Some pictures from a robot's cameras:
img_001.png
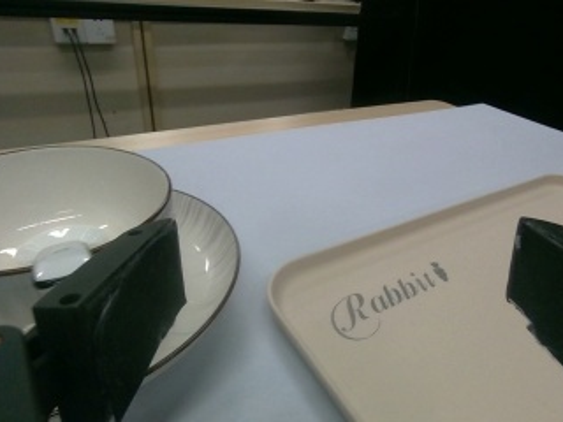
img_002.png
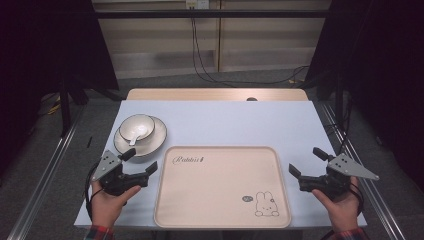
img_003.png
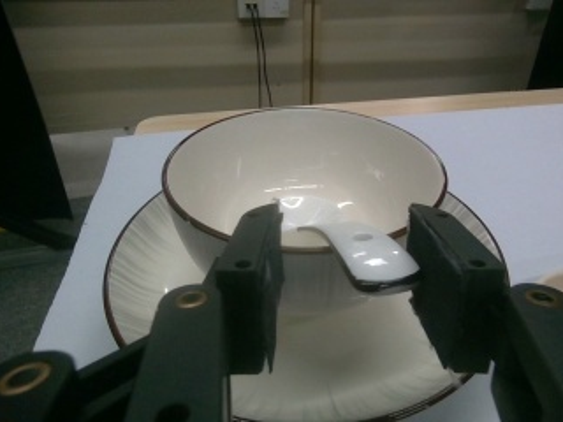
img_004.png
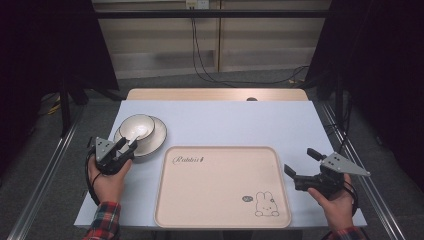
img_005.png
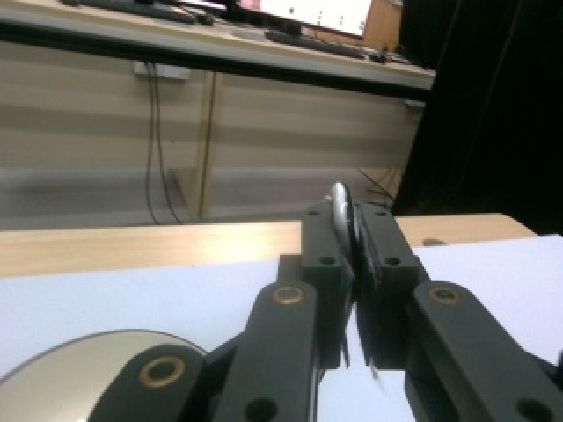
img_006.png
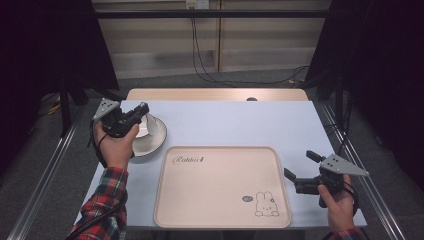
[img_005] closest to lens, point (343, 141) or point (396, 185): point (343, 141)
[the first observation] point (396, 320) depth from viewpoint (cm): 22.4
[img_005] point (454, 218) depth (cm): 62.5
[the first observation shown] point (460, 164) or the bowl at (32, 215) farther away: point (460, 164)
